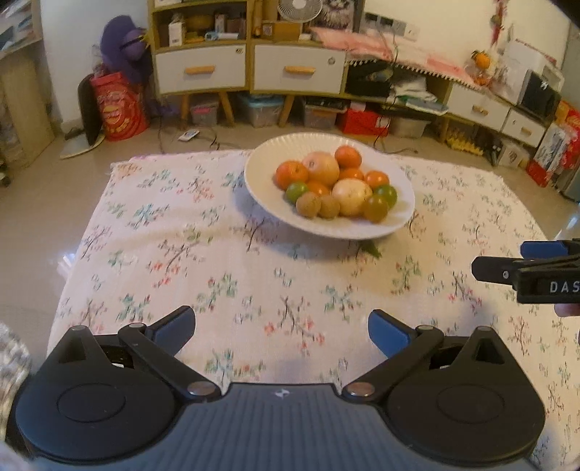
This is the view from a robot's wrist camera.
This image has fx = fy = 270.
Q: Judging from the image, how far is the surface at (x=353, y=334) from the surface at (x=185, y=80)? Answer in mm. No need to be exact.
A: roughly 1073 millimetres
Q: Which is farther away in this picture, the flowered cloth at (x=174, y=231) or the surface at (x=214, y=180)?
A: the surface at (x=214, y=180)
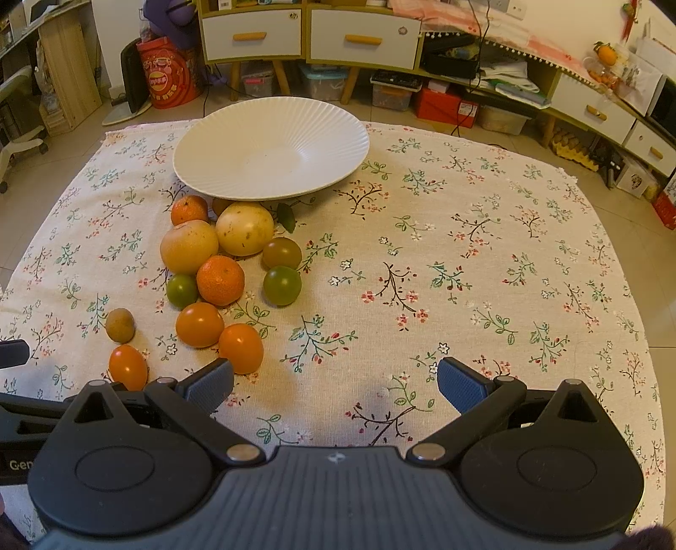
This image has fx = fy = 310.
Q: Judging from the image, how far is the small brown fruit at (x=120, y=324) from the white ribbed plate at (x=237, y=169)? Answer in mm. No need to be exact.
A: roughly 204 millimetres
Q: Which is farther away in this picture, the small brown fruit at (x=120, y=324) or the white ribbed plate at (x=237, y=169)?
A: the white ribbed plate
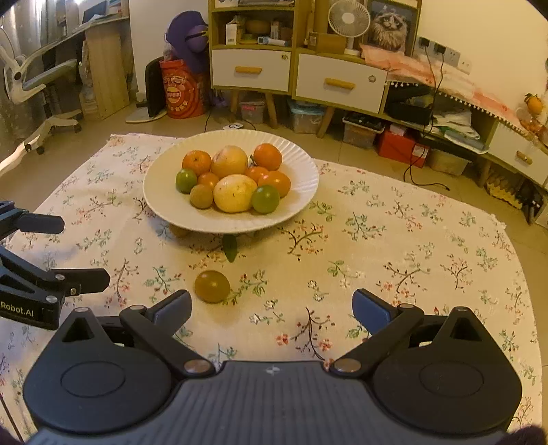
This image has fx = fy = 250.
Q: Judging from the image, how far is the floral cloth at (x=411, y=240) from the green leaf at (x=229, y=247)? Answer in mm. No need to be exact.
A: roughly 213 millimetres
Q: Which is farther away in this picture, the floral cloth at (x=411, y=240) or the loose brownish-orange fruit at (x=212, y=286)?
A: the floral cloth
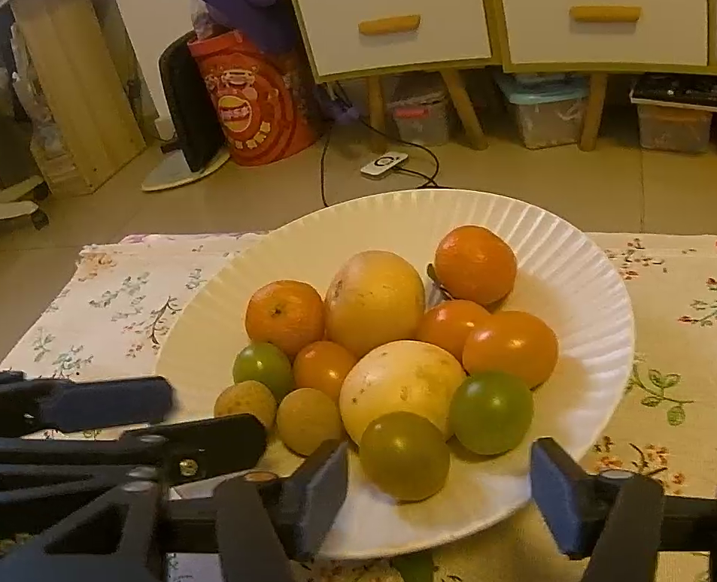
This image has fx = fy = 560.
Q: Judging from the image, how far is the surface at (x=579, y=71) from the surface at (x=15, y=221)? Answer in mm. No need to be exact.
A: roughly 1698 millimetres
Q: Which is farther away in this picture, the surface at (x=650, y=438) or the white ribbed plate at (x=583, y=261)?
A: the white ribbed plate at (x=583, y=261)
